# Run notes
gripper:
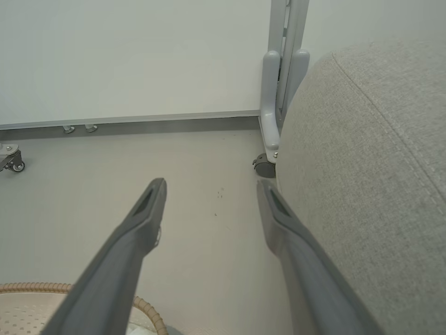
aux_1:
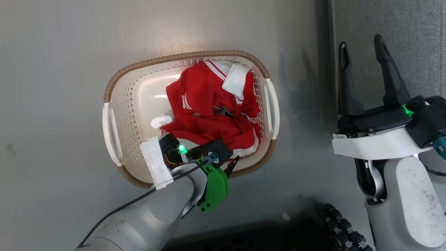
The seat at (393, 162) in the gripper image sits 173 millimeters from the camera.
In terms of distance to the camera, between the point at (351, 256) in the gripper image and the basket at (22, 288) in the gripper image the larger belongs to the basket at (22, 288) in the gripper image.
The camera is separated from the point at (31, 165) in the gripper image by 689 millimeters.
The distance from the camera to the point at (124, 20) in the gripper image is 538 millimeters.
